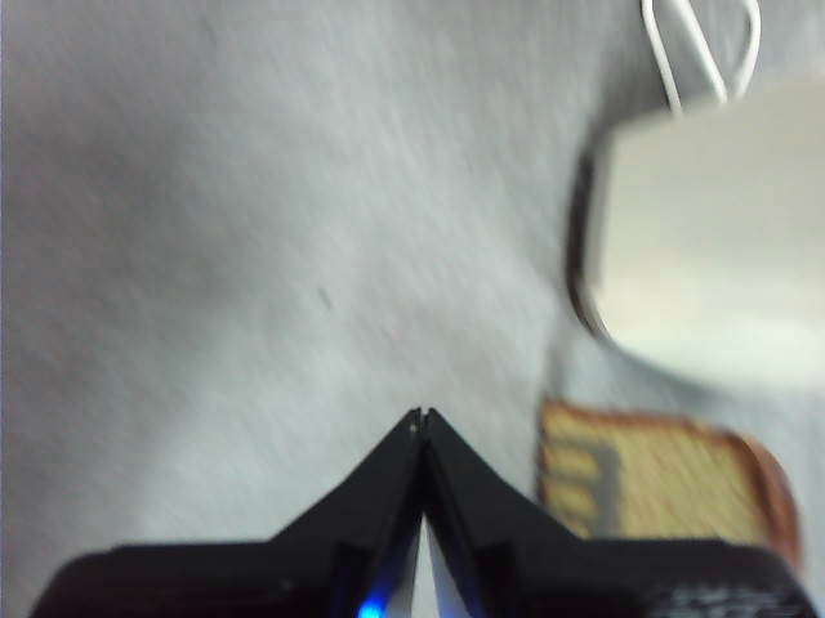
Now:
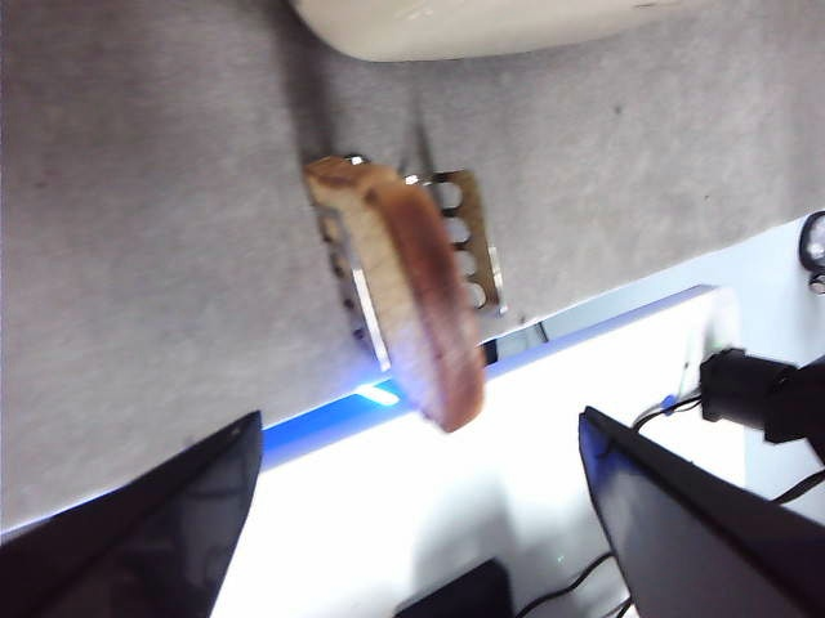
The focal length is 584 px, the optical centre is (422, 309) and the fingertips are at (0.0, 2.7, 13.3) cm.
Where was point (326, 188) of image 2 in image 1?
[596, 424]
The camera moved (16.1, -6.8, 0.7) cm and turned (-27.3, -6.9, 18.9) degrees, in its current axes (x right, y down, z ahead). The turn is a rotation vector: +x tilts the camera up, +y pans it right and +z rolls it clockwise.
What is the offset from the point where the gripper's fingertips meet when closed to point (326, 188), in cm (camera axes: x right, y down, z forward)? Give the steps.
In image 1: (596, 424)
Lens distortion: small
Without the rotation = (596, 424) rotated by (27.3, 6.9, -18.9) degrees = (668, 60)
Shift in x = 668 - 326 = 342 px
Pixels from centre = 668 - 422 = 246 px
Depth = (focal length * move right - pixels from centre * move ahead) / shift = (584 * 16.1 - 246 * 0.7) / 342 = (9402.4 - 172.2) / 342 = 9230.2 / 342 = 27.0 cm
Right of the camera = (x - centre x) * depth / focal length = (326 - 422) * 27.0 / 584 = -4.4 cm
Down from the camera = (y - centre y) * depth / focal length = (188 - 309) * 27.0 / 584 = -5.6 cm
From the fingertips = (right, down, depth) - fingertips = (-4.4, -5.6, 27.0) - (0.0, 2.7, 13.3) = (-4.4, -8.3, 13.7) cm
Would closing now pinch that exact spot? no
